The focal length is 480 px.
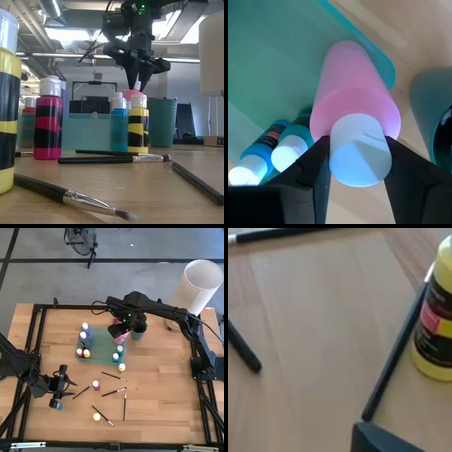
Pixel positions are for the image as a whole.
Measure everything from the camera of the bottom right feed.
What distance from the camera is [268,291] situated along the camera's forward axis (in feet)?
1.020

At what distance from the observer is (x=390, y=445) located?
0.307 ft

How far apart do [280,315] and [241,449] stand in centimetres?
9.4

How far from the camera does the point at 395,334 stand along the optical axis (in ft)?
0.963

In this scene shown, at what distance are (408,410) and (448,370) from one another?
2.9 cm

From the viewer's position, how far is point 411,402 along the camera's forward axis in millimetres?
264

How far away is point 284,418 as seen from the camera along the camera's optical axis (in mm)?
253

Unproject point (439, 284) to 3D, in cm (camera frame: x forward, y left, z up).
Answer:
(23.1, -4.3, 2.5)

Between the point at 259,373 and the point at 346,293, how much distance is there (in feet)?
0.265

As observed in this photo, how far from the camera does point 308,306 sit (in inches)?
11.97

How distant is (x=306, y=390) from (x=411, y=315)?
0.081 metres

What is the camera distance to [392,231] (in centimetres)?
35.3

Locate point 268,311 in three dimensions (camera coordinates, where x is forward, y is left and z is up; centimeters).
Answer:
(30.1, 4.6, 1.8)

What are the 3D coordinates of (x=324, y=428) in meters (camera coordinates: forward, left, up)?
(0.251, 0.009, -0.046)

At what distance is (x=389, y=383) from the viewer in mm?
271

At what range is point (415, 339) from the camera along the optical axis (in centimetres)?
27.1
